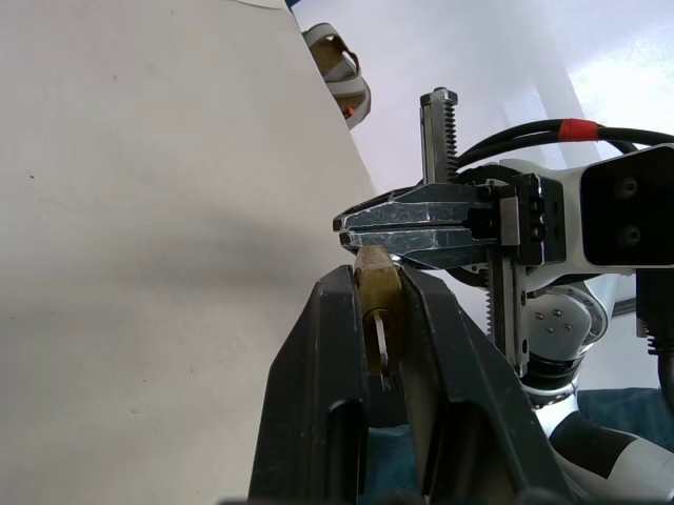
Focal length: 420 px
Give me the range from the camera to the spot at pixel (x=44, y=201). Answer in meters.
0.183
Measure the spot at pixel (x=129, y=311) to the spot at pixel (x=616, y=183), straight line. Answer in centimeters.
21.7
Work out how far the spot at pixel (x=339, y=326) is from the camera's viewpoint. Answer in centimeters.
7.1
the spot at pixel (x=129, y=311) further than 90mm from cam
Yes
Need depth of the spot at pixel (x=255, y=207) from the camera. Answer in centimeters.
33.3
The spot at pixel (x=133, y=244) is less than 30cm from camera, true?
Yes
